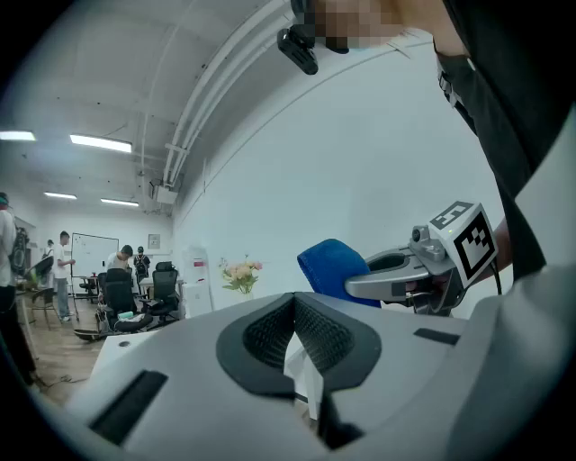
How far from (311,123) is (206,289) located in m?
1.862

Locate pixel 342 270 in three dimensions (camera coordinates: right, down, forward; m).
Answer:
(0.067, 0.054, 0.165)

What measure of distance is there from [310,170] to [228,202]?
892mm

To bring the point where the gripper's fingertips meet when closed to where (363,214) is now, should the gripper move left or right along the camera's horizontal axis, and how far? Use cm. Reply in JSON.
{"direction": "right", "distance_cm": 28.5}

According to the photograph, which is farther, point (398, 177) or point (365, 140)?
point (365, 140)

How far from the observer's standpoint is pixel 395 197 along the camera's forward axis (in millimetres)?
429

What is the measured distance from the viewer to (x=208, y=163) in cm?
176.7

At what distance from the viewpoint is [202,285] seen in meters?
1.340

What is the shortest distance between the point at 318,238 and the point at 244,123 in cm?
145.5

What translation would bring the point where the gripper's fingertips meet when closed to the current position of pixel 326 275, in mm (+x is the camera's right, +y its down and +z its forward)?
(37, 5, 52)

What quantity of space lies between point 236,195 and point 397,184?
1.143 meters

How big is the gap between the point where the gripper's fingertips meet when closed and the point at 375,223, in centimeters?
49.1

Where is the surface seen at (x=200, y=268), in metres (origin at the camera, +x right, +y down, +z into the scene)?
(-1.078, 0.481, 1.414)

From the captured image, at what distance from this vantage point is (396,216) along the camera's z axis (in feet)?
1.397

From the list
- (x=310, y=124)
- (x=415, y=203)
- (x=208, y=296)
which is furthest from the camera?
(x=208, y=296)

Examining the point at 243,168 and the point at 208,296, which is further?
the point at 208,296

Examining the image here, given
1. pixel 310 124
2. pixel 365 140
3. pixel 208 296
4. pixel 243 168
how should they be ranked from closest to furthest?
1. pixel 365 140
2. pixel 310 124
3. pixel 243 168
4. pixel 208 296

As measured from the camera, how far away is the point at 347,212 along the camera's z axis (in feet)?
1.796

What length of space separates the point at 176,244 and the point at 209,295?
2.759 meters

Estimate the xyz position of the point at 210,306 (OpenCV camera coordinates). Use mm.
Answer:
(-937, 912, 1320)

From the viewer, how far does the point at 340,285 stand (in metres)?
0.159

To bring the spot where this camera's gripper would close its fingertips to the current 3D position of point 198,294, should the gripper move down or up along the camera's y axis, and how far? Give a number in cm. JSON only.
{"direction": "down", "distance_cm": 69.9}

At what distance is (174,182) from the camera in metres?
2.190

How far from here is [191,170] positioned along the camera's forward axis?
7.866 feet

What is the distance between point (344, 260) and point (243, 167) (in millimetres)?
1203

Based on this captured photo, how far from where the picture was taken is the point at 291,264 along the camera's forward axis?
71.5 centimetres
